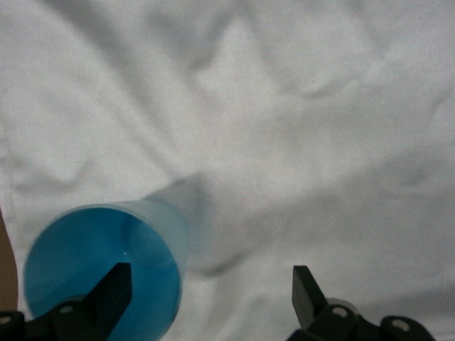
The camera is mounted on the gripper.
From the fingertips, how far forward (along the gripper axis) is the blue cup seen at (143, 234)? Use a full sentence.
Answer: The remaining forward travel before the fingers are even with the blue cup seen at (143, 234) is 1.8in.
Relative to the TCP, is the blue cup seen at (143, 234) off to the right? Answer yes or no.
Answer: No
